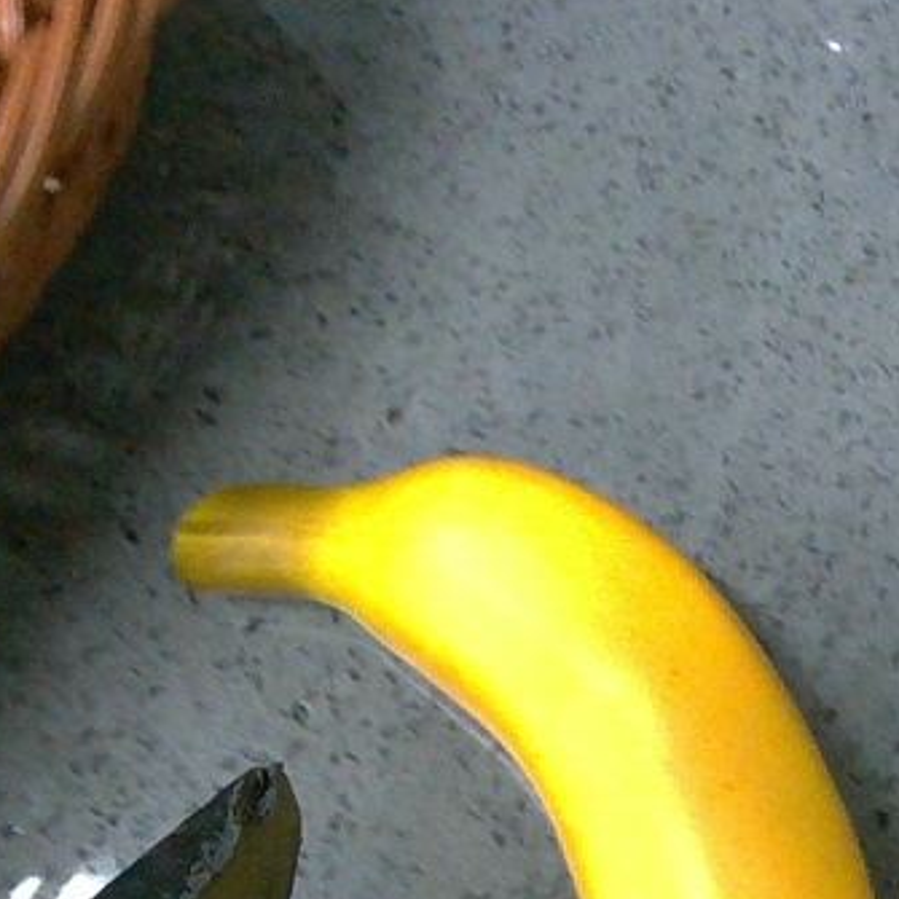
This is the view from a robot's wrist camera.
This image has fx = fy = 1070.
Operator: sideways move needed to align with the banana near [610, 728]? Answer in m. Just the number. Count right as positive.
Robot: -0.008
Operator: How far forward must the end effector still travel before its fingertips draw even with the banana near [610, 728]? Answer in m. Just the number.
Robot: 0.026
